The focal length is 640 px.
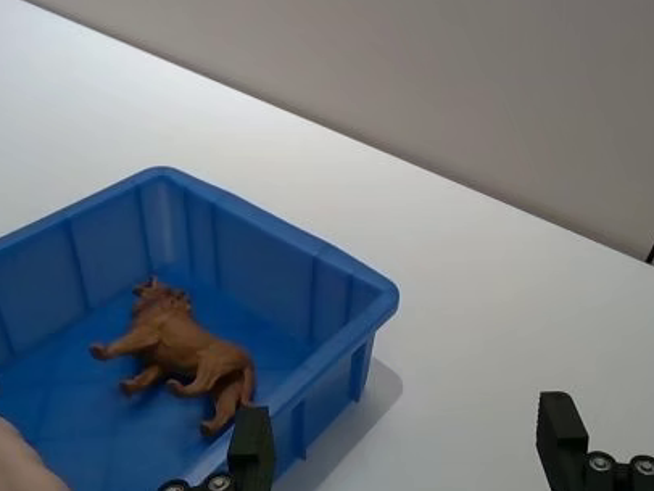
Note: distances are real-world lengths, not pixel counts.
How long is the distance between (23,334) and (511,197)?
1.200 ft

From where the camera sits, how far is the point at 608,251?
470 mm

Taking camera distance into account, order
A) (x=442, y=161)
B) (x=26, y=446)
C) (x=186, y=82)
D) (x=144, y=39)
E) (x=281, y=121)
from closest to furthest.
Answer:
(x=26, y=446), (x=442, y=161), (x=281, y=121), (x=186, y=82), (x=144, y=39)

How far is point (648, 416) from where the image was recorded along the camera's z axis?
0.348m

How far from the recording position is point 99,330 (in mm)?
370

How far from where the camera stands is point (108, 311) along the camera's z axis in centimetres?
38.2

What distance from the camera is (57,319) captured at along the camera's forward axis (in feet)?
1.186

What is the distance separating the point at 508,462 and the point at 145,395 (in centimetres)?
19.2

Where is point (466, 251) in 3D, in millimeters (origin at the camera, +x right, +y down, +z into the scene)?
(103, 5, 459)

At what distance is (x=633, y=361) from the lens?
0.380 m

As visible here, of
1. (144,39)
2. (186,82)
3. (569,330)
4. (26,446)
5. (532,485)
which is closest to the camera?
(26,446)

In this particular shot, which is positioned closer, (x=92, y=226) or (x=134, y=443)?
(x=134, y=443)

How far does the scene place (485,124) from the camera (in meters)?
0.500

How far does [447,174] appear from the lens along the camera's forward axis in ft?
1.787

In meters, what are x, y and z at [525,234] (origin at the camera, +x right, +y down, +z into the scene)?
(0.155, -0.009, 0.482)

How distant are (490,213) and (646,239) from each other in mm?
120

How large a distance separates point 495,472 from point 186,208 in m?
0.228

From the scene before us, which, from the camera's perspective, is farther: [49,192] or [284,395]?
[49,192]

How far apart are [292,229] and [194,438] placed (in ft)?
0.389

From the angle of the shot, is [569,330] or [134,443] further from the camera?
[569,330]

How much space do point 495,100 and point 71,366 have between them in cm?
34.8

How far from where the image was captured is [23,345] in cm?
35.0

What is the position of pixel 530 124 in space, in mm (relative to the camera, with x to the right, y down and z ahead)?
(157, -93, 476)
